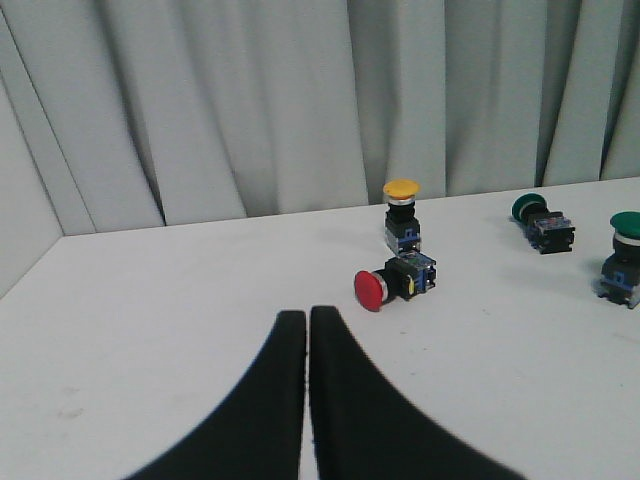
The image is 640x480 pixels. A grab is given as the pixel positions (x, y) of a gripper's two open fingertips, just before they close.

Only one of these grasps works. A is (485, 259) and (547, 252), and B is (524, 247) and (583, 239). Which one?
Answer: B

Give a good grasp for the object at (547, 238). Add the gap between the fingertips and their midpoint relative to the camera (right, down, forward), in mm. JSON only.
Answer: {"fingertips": [[522, 241], [576, 236]], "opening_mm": 56, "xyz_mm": [245, 22, 529]}

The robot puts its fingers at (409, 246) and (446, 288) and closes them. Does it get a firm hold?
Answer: No

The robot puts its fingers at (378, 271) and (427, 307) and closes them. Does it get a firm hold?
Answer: Yes

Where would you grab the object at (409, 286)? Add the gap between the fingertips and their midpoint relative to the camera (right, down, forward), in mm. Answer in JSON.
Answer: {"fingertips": [[345, 288], [396, 317]], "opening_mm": 67, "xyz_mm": [46, 79, 460]}

